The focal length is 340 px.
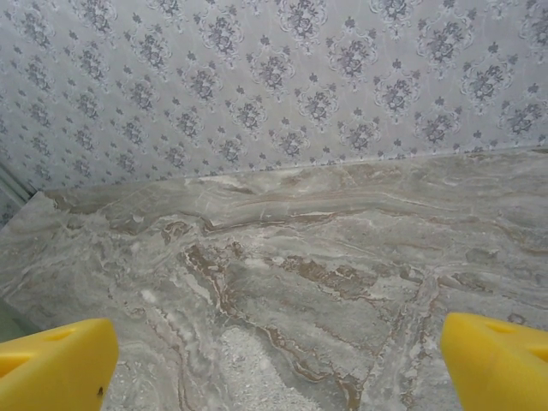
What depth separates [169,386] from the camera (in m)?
0.364

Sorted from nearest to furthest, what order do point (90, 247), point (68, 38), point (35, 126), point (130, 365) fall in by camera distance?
point (130, 365)
point (68, 38)
point (90, 247)
point (35, 126)

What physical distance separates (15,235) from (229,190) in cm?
45.0

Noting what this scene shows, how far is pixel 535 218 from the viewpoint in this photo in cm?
39.7

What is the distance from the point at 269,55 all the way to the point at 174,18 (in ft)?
0.462

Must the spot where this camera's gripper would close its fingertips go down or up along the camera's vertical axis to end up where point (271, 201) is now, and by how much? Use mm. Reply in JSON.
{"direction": "up", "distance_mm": 42}

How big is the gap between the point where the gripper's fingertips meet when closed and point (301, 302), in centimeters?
31.6

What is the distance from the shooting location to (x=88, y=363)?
8.3cm

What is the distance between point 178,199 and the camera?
0.606 m

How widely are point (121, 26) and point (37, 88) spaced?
0.755ft

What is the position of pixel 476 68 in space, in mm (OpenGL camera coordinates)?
(268, 184, -441)

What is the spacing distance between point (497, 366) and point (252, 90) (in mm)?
505

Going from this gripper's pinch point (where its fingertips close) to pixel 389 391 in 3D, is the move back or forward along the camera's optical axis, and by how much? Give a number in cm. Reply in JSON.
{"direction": "forward", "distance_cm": 21.5}

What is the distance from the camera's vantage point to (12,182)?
0.764 m

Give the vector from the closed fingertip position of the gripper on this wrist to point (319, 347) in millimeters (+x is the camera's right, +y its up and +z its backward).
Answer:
(46, -115, -260)

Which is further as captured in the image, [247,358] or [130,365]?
[130,365]

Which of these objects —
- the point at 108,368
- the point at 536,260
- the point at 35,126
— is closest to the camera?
the point at 108,368

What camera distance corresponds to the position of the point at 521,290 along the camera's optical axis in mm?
343

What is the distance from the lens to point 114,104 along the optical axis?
1.908 ft

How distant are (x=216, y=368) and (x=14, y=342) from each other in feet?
1.061

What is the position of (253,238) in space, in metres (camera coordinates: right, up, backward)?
(-0.032, -0.048, -0.491)

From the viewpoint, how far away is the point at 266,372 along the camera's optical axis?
0.349 m

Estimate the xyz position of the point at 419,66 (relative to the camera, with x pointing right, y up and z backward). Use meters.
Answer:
(0.196, 0.190, -0.453)

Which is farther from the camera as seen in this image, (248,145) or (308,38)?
(248,145)

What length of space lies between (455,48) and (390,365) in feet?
1.292

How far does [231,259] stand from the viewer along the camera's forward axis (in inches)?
18.56

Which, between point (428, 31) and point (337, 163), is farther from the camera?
point (337, 163)
